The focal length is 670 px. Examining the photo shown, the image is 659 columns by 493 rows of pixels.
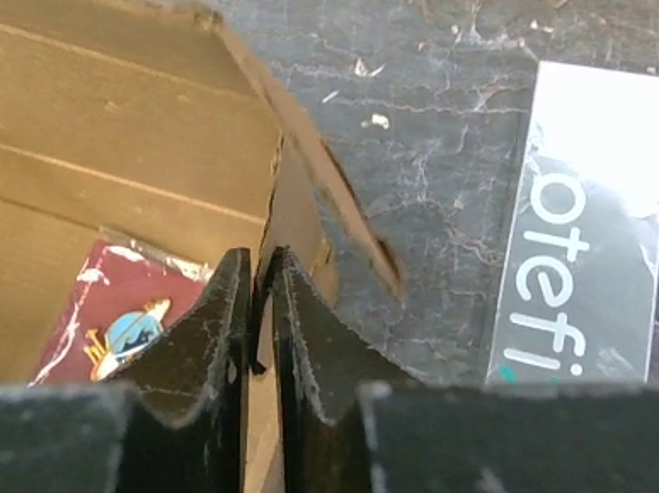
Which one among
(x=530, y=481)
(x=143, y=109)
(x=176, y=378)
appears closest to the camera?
(x=530, y=481)

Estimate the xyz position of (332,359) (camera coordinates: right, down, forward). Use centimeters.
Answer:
(0.0, 1.5, 9.0)

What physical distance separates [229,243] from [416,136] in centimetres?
8.9

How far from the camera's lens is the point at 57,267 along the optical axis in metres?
0.256

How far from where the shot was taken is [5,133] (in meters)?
0.202

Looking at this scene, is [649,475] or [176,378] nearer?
[649,475]

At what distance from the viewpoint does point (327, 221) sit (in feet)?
0.849

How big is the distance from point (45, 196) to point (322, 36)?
13.2 centimetres

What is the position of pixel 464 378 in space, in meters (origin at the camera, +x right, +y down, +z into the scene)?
(0.046, 0.045, 0.240)

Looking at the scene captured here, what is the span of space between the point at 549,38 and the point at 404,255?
108 mm

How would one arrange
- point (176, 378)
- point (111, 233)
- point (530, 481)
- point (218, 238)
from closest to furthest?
point (530, 481)
point (176, 378)
point (218, 238)
point (111, 233)

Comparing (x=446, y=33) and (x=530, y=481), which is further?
(x=446, y=33)

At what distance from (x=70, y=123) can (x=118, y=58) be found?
4.8cm

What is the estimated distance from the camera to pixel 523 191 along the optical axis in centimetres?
21.6

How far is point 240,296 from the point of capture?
0.120 metres

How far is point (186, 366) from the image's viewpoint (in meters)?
0.086

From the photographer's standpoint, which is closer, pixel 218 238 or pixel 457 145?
pixel 218 238

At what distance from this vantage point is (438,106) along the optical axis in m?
0.267

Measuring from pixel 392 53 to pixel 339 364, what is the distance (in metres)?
0.212

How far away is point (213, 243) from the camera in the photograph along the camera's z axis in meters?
0.233

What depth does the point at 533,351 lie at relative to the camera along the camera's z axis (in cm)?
20.3

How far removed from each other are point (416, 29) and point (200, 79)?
0.160 metres

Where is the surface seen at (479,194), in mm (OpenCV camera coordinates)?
(56, -20, 256)
